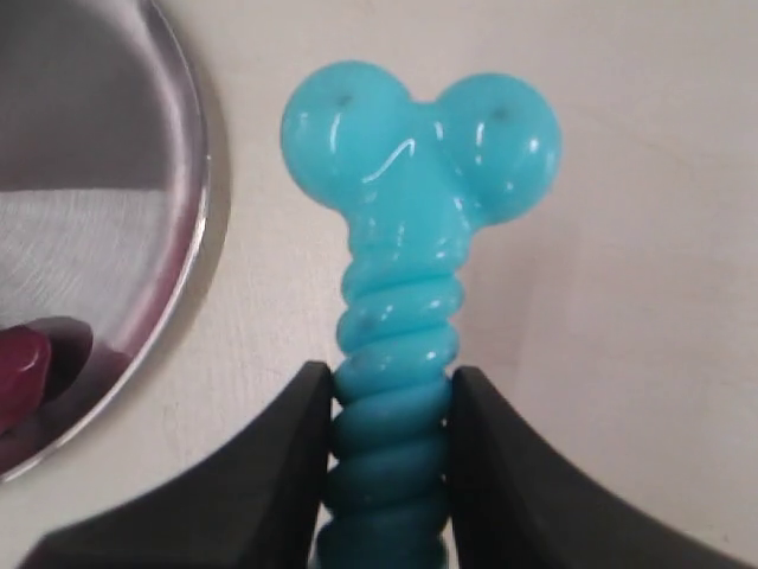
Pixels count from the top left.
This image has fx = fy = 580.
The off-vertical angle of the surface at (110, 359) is 67 degrees.
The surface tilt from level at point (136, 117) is 3 degrees.
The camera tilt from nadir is 9 degrees.
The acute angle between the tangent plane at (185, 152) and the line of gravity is 65 degrees.
